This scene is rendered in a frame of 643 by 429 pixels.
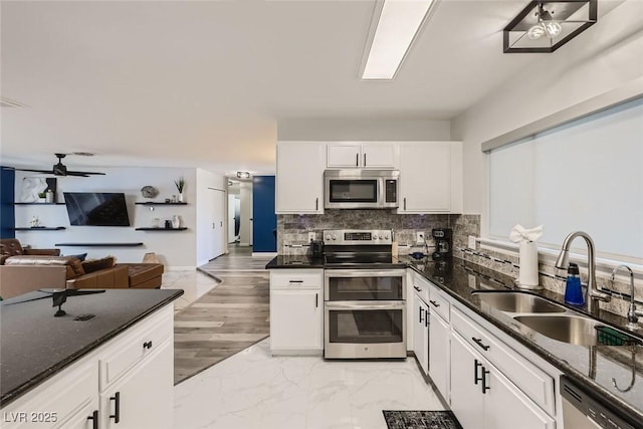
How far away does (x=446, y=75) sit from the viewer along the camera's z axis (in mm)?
2342

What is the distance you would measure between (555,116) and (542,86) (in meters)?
0.27

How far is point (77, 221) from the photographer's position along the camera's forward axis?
722 centimetres

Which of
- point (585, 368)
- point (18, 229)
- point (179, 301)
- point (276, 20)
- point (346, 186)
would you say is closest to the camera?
point (585, 368)

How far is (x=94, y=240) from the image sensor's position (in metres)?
7.43

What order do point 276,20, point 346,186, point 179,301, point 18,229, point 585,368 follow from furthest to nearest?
point 18,229 > point 179,301 > point 346,186 > point 276,20 > point 585,368

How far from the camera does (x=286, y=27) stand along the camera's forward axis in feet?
5.67

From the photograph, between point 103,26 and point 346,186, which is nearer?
point 103,26

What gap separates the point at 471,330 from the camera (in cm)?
175

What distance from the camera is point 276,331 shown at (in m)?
2.96

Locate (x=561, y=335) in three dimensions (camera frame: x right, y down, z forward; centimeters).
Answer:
(120, 60, 158)

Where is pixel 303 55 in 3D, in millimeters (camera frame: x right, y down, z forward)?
(-114, -1030, 2041)

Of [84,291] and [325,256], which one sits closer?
[84,291]

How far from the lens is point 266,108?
122 inches

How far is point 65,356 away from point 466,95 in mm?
3103

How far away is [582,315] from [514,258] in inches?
34.1

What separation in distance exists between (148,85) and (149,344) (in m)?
2.04

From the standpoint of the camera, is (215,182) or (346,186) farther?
(215,182)

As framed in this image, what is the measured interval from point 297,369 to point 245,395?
532mm

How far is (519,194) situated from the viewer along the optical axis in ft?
8.09

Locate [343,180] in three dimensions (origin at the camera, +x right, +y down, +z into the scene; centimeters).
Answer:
(22, -35, 320)

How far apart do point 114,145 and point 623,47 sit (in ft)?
18.9

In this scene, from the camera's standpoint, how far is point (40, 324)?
1.29m
